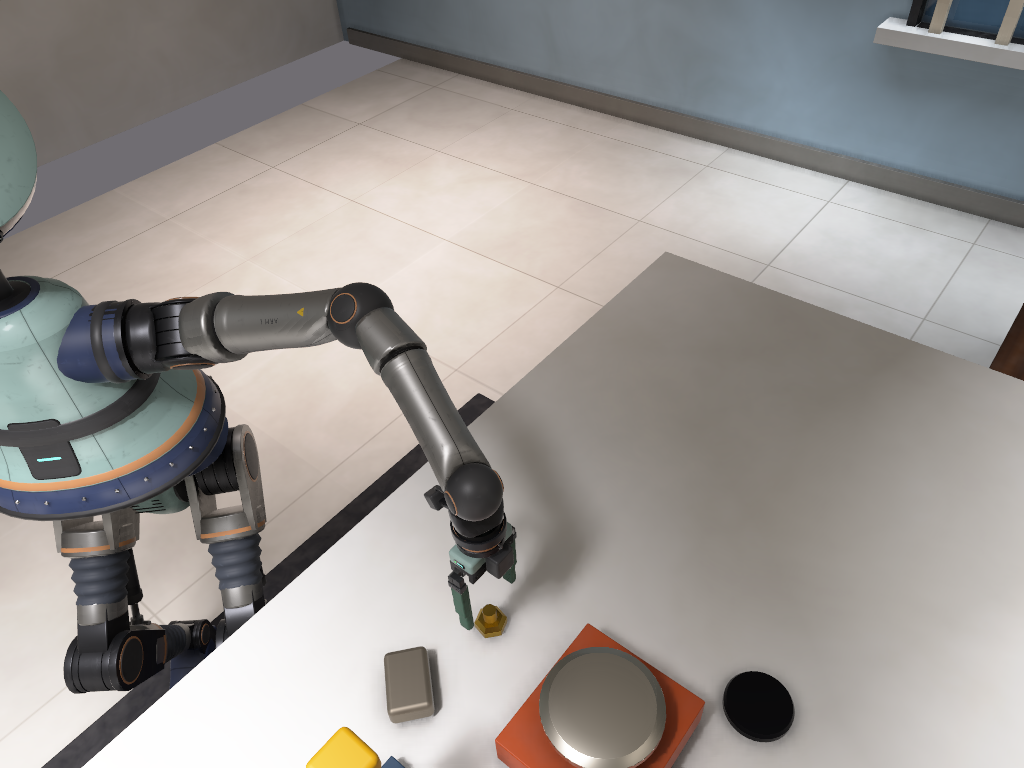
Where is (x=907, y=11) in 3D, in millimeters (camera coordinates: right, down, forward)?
(1551, -1461, 3013)

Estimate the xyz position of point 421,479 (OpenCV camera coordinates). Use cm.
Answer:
(-15.6, 16.5, 132.5)

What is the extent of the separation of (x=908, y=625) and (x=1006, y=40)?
2.625 meters

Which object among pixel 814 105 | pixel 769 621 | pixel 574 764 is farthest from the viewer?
pixel 814 105

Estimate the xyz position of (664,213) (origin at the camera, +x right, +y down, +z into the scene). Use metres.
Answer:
(0.673, -0.753, 3.391)

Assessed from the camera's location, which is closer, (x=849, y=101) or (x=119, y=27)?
(x=849, y=101)

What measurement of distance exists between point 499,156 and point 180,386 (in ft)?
9.472

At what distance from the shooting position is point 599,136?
3.974m

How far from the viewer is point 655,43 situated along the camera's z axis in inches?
148.55

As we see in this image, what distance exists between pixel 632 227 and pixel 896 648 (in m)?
2.490

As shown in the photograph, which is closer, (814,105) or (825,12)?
(825,12)

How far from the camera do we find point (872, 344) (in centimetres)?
152.0

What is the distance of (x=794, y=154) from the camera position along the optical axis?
3611mm

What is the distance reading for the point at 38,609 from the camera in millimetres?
2078

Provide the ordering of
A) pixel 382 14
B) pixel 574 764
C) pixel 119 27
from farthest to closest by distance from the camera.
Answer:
1. pixel 382 14
2. pixel 119 27
3. pixel 574 764

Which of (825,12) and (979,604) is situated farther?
(825,12)

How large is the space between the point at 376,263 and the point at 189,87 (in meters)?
2.231

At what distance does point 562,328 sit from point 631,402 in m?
1.426

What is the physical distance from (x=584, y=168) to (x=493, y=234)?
0.706 m

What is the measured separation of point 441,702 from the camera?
103.6 cm

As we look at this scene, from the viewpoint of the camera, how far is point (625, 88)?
4.026 metres

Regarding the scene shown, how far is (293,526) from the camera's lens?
2.238 metres

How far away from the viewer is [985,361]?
2595 millimetres
